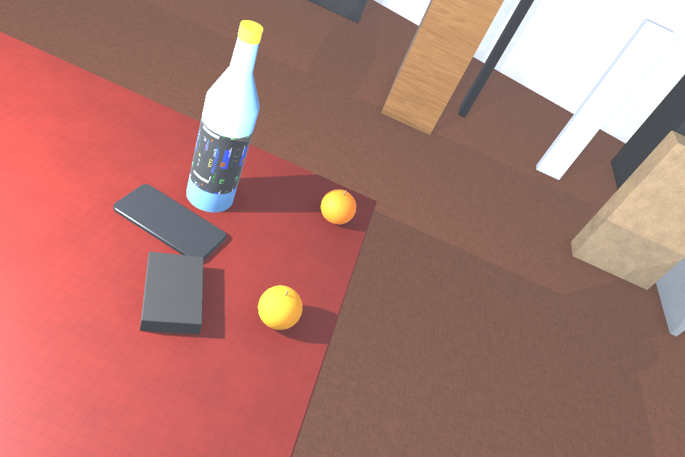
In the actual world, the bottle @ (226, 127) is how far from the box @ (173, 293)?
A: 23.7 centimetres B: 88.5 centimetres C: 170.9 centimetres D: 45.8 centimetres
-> A: 23.7 centimetres
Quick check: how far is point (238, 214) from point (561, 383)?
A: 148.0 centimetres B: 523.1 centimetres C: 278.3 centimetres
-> A: 148.0 centimetres
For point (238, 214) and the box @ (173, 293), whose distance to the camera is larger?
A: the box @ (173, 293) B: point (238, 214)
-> B: point (238, 214)
